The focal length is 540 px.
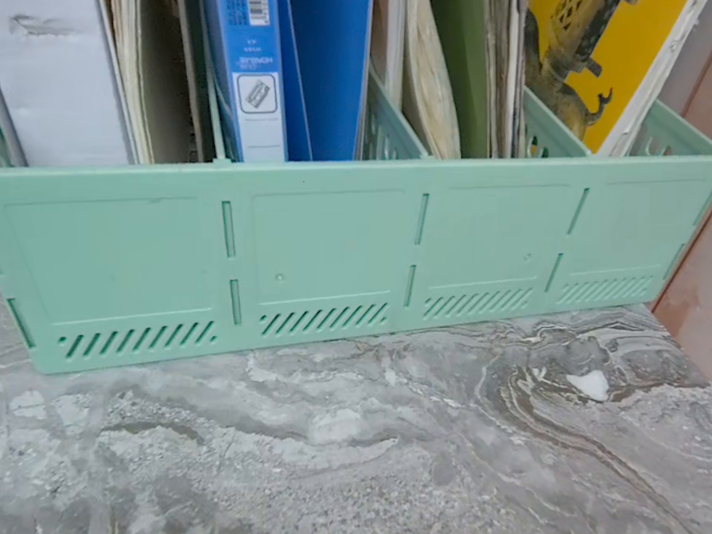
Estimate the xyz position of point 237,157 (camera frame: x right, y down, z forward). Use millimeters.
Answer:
(-45, -39, 224)

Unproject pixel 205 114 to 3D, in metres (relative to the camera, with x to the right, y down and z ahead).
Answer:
(-0.060, -0.057, 0.238)

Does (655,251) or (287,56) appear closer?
(287,56)

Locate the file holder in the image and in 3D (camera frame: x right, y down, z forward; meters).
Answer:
(327, 252), at (-0.011, -0.005, 0.230)

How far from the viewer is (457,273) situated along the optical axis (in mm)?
256

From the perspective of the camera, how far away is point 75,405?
0.236m

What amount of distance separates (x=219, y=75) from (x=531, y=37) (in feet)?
0.779

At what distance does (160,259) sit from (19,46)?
84mm

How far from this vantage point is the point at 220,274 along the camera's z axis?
0.226 meters

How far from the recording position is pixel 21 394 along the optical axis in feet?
0.784

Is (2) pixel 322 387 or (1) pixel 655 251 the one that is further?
(1) pixel 655 251

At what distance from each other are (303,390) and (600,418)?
14.6 centimetres

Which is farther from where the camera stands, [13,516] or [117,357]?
[117,357]

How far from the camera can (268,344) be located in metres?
0.254

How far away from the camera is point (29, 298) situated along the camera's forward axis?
8.69 inches

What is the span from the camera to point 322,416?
0.239m

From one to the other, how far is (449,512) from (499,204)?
0.413ft

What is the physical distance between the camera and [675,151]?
28.3 cm
